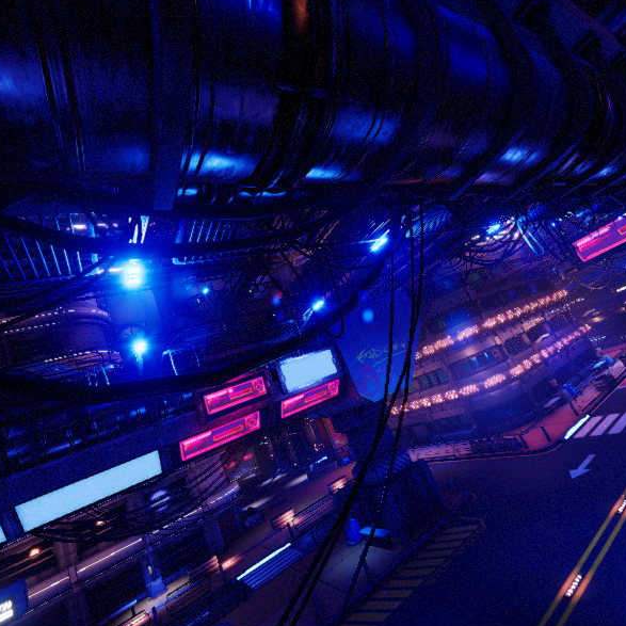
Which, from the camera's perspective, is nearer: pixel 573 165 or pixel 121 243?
pixel 121 243

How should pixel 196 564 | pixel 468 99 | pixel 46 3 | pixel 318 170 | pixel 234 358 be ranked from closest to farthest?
1. pixel 46 3
2. pixel 318 170
3. pixel 468 99
4. pixel 234 358
5. pixel 196 564

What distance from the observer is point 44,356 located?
33141 millimetres

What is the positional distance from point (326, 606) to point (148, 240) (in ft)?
74.0

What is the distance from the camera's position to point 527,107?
3.38 m

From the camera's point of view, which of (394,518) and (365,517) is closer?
(394,518)

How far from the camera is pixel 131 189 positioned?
2.88 m

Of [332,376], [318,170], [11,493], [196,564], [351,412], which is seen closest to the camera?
[318,170]

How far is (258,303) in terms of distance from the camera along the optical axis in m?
53.2

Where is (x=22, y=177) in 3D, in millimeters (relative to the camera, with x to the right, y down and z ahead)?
(-1810, -848, 2131)

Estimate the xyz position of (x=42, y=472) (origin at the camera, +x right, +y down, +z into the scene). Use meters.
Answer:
(-9.57, 5.64, 12.26)

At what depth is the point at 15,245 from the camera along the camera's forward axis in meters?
18.9

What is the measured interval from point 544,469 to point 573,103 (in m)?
22.7

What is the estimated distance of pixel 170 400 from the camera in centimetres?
1516

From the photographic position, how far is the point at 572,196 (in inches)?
397

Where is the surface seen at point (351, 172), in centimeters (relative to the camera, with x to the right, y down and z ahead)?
(37, -135, 324)

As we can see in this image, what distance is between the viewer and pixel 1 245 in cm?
1867

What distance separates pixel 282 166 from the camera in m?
2.60

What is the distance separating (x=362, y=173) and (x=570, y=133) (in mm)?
3150

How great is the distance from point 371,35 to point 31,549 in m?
37.5

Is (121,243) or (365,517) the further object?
(365,517)

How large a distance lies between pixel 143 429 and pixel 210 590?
16.8 metres

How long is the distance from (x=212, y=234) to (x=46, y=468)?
17034 millimetres
